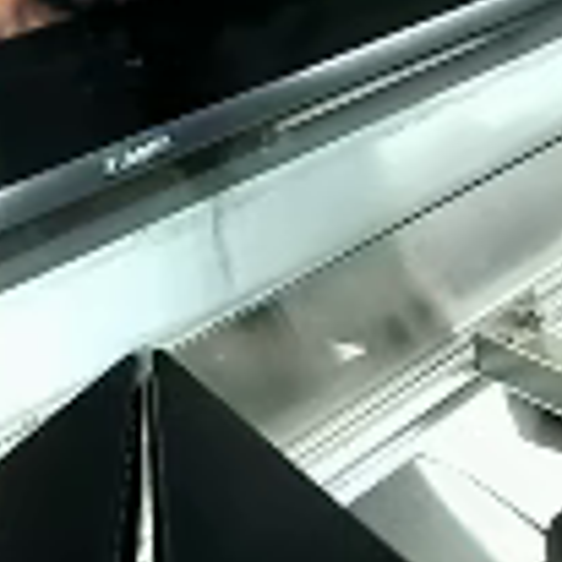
- Checking: how far is the point at (499, 335) from my camera right now?
- 0.501 metres
- What's the depth of the point at (270, 466) in this frame?
- 0.135 metres
- Please report how much more distance separates the camera from the point at (504, 275) than from the point at (57, 226).
- 0.115 metres
- Along the viewing direction, how far away is the point at (8, 330)?
- 0.386 metres
